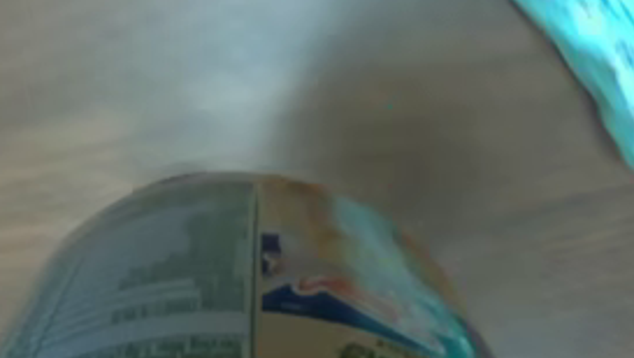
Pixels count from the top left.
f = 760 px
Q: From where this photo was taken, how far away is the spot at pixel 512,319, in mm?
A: around 289 millimeters
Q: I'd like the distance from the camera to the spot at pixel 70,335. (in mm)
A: around 70 millimeters
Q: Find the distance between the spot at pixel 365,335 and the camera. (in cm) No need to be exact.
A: around 7 centimeters
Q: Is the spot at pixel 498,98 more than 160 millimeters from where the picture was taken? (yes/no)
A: yes
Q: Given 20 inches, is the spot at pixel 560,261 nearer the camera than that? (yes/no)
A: yes
